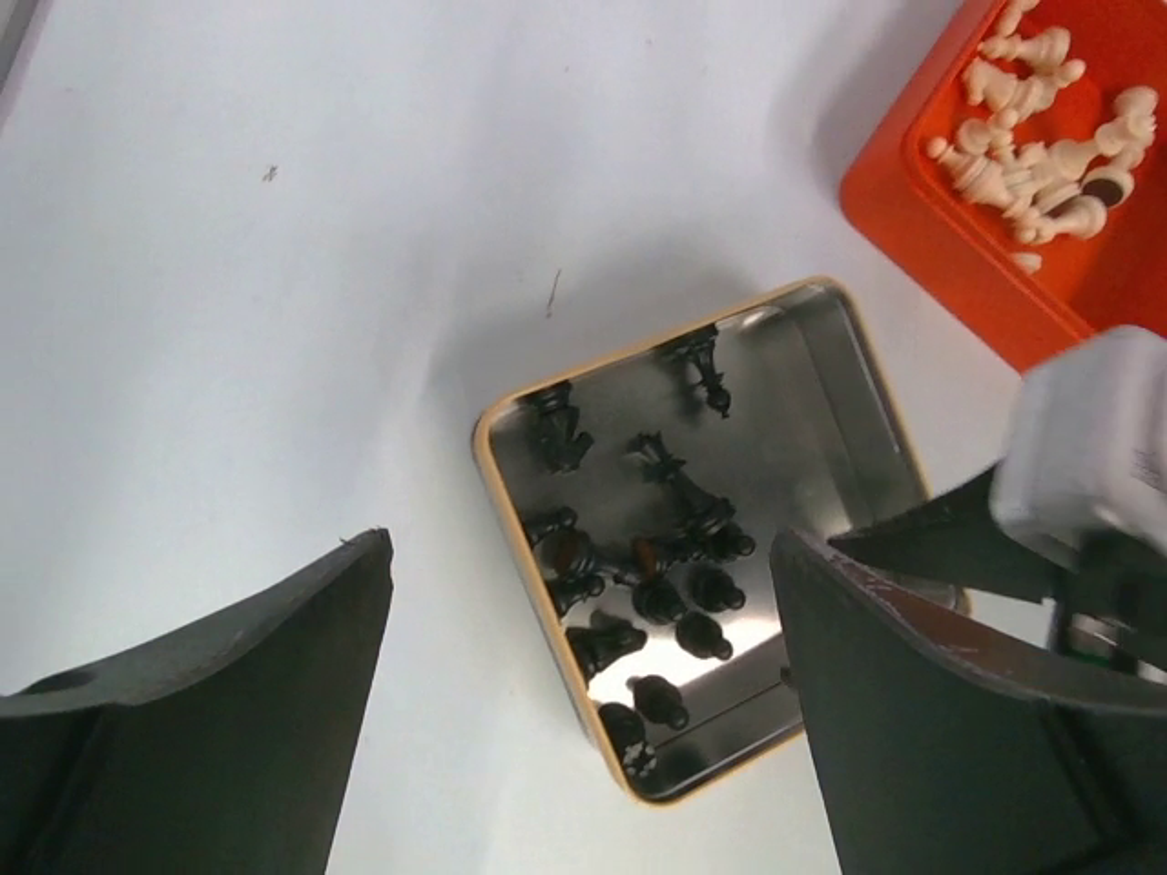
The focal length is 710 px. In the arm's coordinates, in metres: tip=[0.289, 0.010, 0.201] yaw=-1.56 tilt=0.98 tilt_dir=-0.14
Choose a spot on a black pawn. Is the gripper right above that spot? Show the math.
Black pawn: pixel (659, 700)
Going straight down, the gripper lands at: (511, 515)
Gap right in the picture: about 0.073 m
Gap up in the picture: about -0.087 m
Picture right, in the arm's axes = (cos(yaw), sin(yaw)) = (cos(-1.56), sin(-1.56)) = (0.011, -1.000)
Picture up, in the arm's axes = (-sin(yaw), cos(yaw)) = (1.000, 0.011)
Move = gap right * picture right + gap up * picture up = 0.073 * (0.011, -1.000) + (-0.087) * (1.000, 0.011) = (-0.086, -0.074) m
New position = tip + move = (0.289, 0.010) + (-0.086, -0.074) = (0.203, -0.064) m
Length of the move = sqrt((-0.086)^2 + (-0.074)^2) = 0.113 m
Lined up (within 0.02 m)? 0.113 >= 0.02, so no
